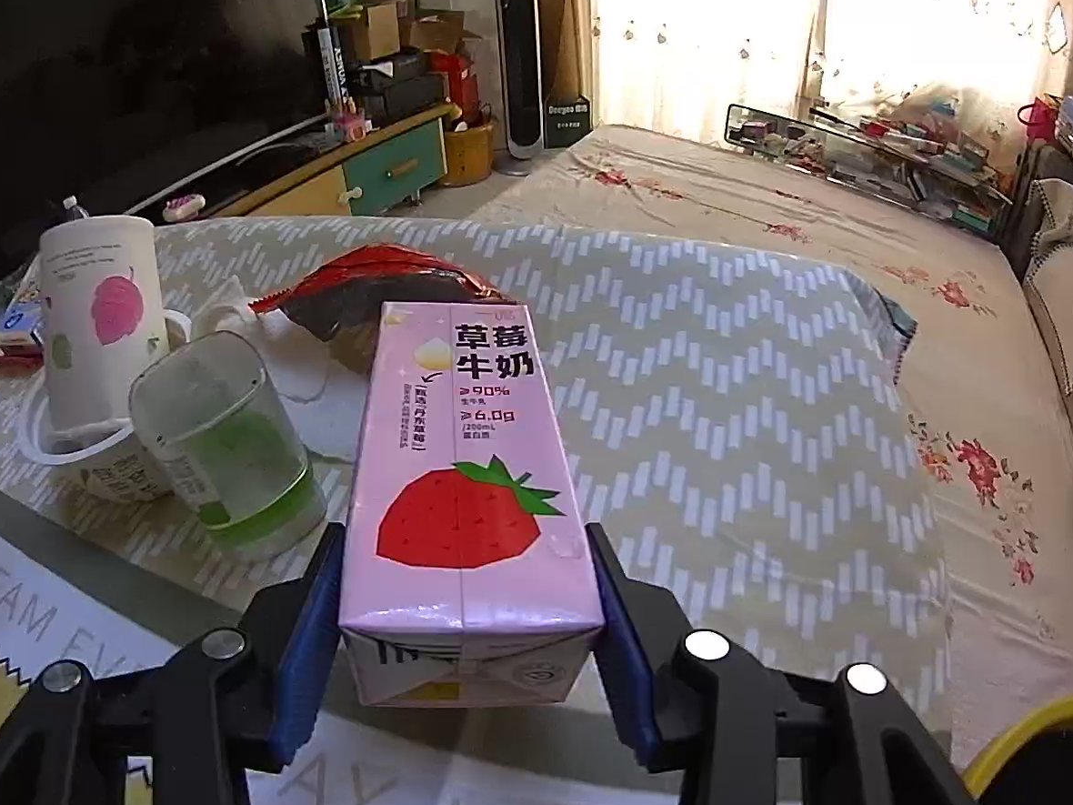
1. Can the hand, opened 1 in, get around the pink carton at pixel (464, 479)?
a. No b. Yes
a. No
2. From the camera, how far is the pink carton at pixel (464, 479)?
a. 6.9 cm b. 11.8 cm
b. 11.8 cm
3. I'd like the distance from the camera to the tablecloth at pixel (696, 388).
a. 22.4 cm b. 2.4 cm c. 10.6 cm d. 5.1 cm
a. 22.4 cm
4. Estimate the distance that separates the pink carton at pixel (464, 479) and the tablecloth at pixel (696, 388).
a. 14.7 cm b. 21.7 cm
a. 14.7 cm
